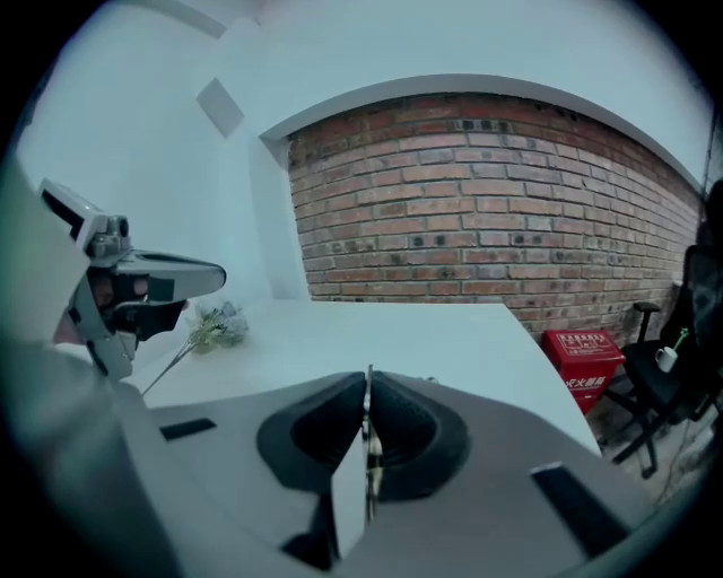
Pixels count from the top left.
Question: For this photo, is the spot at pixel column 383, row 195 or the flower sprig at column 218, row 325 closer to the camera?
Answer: The flower sprig at column 218, row 325 is closer to the camera.

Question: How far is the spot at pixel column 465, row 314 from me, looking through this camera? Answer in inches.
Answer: Around 13.7 in.

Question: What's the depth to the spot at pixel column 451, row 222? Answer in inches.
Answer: I'd estimate 20.7 in.

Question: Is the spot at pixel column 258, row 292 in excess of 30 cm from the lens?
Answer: yep

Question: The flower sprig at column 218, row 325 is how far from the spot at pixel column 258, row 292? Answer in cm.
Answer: Around 29.3 cm.

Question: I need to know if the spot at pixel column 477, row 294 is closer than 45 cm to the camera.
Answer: nope

